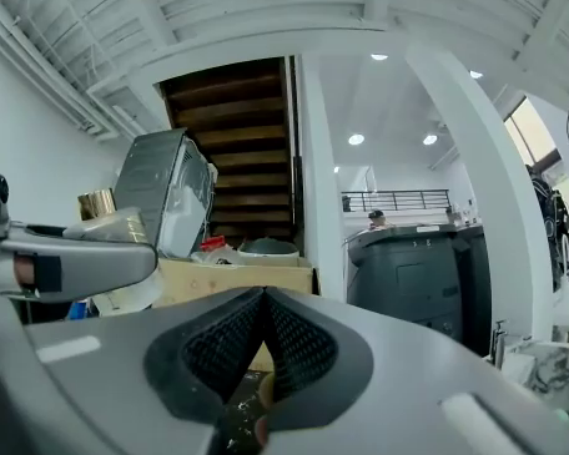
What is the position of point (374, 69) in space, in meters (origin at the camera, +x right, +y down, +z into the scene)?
(2.150, -3.469, 3.144)

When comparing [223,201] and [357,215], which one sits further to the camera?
[357,215]

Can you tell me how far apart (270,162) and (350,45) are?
126.9 cm

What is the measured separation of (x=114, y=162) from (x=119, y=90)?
3.829 feet

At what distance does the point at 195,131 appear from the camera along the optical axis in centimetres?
170.3

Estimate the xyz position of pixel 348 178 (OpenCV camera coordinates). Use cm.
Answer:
(224.0, -163.3, 619.7)

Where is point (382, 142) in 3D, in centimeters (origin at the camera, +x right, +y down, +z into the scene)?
(330.2, -269.9, 547.9)

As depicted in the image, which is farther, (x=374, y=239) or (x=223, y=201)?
(x=223, y=201)

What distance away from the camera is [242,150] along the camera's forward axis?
186.0 cm

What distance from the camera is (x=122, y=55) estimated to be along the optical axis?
92.1 centimetres

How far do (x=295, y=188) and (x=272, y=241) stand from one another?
981 millimetres

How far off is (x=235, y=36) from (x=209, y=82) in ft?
1.86

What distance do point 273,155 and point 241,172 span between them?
46.5cm

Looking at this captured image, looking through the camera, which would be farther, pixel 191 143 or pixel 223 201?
pixel 223 201

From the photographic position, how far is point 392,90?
11.963ft

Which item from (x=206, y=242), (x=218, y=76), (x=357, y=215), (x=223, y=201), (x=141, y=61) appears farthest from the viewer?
(x=357, y=215)

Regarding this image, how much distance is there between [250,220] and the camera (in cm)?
236.2

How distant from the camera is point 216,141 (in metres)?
1.69

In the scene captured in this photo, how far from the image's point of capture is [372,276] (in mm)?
835

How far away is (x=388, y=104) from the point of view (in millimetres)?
4073

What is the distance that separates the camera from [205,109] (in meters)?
1.52

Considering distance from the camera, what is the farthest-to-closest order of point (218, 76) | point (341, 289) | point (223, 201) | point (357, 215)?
point (357, 215)
point (223, 201)
point (218, 76)
point (341, 289)

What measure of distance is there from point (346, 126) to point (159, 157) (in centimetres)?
545.7
